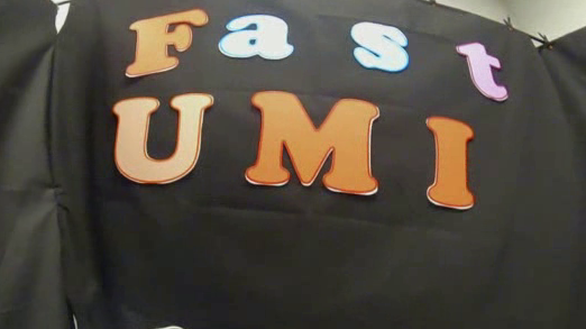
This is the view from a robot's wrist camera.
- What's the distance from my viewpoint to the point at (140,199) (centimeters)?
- Around 103.5 centimeters.
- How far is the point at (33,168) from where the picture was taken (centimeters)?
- 99.8 centimeters.
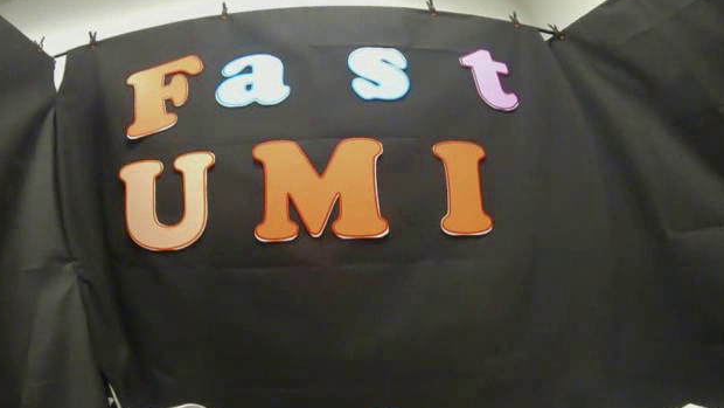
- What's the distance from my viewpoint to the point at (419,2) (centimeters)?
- Around 128.4 centimeters.
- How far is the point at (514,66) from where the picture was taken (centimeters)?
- 122.5 centimeters.
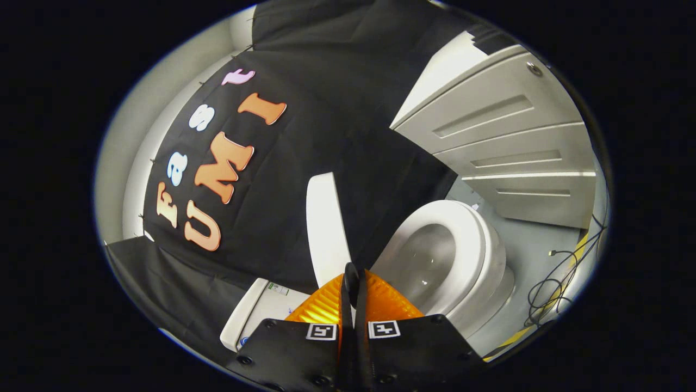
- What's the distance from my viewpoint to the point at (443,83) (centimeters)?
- Around 17.3 centimeters.
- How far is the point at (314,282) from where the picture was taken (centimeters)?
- 101.8 centimeters.
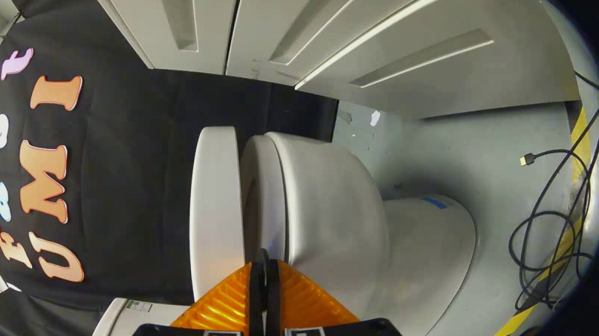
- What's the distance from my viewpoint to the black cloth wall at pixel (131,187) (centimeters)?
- Around 81.5 centimeters.
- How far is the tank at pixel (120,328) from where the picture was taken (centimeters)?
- 31.5 centimeters.
